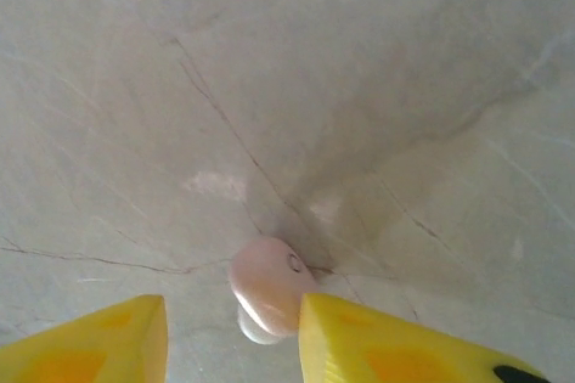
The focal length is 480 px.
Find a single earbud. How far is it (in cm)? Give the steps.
Location: (266, 287)
Edges: (263, 236), (286, 336)
Size in the image = √((286 - 263)² + (336 - 236)²) = 103 px
True size ≈ 2.1 cm
Depth = focal length × true size / size in the image = 480 × 2.1 / 103 = 9.8 cm
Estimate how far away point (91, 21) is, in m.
0.101
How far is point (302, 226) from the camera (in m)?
0.101
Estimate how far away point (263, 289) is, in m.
0.096
